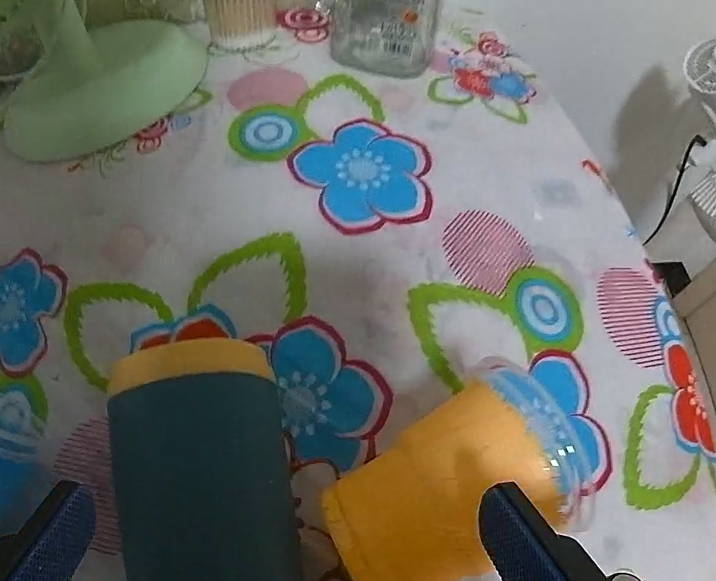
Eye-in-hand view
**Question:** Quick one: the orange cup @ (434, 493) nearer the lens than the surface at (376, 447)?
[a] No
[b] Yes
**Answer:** b

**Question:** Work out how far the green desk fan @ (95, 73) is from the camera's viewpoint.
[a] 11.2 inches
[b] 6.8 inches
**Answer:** a

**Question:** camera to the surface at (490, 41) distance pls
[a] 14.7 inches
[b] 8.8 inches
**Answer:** a

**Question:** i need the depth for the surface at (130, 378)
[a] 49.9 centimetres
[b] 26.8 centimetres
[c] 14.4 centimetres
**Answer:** c

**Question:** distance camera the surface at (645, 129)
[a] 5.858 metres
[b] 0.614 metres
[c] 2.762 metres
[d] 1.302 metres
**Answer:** b

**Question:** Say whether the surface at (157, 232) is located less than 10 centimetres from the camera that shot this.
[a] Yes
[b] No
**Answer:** b

